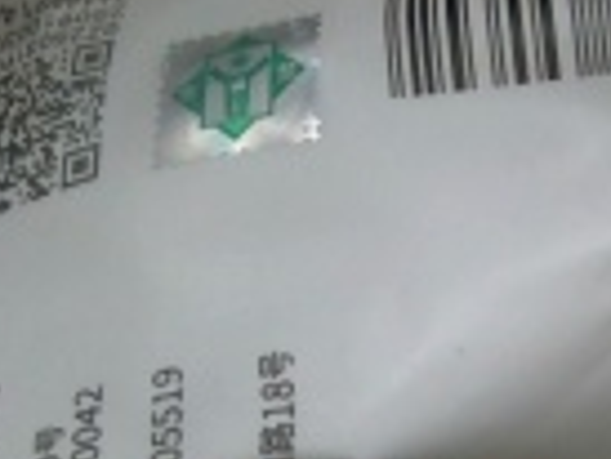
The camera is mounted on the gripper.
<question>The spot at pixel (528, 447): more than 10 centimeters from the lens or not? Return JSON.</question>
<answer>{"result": false}</answer>
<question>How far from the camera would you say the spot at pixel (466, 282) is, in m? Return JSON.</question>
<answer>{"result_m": 0.063}</answer>
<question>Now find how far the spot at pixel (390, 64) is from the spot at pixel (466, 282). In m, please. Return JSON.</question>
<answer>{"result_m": 0.017}</answer>
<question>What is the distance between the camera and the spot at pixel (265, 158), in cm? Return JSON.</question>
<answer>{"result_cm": 7.2}</answer>
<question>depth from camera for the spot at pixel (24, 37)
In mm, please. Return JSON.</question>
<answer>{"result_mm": 83}</answer>
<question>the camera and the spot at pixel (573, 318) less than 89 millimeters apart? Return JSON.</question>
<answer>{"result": true}</answer>
